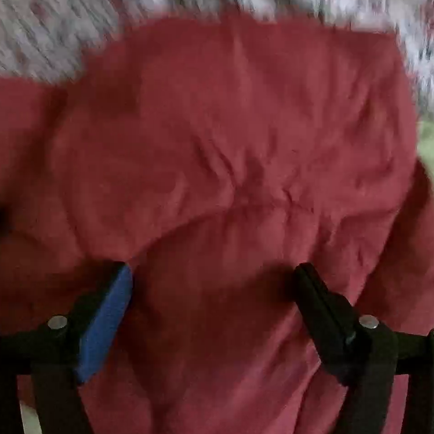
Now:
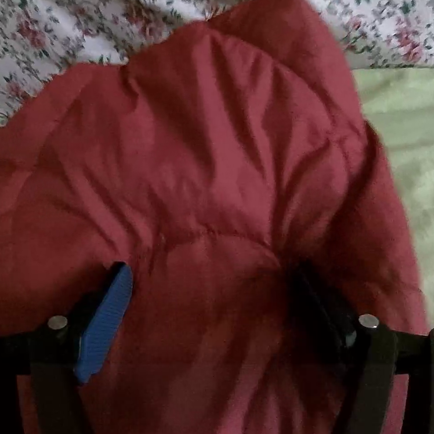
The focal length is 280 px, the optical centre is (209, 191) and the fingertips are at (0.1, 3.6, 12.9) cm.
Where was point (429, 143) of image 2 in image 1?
out of view
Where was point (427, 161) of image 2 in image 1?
out of view
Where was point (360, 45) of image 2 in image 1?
[414, 98]
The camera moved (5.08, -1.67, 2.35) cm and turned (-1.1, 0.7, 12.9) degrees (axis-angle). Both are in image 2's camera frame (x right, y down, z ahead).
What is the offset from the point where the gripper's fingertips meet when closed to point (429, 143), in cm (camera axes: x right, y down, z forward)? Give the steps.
Match in image 1: out of view, so can't triangulate
Depth ≈ 18.4 cm
Right of the camera ≈ 19.0 cm
Down from the camera ≈ -4.2 cm
From the fingertips = (right, down, depth) − fingertips = (19.0, -4.2, 18.4) − (0.1, 3.6, 12.9) = (18.9, -7.8, 5.5) cm
Would closing now pinch that exact spot? no
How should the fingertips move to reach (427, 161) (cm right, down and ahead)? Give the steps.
Match in image 1: out of view, so can't triangulate
Depth ≈ 17.5 cm
Right of the camera ≈ 17.6 cm
Down from the camera ≈ -2.4 cm
From the fingertips = (right, down, depth) − fingertips = (17.6, -2.4, 17.5) − (0.1, 3.6, 12.9) = (17.5, -6.0, 4.6) cm
Would closing now pinch that exact spot? no
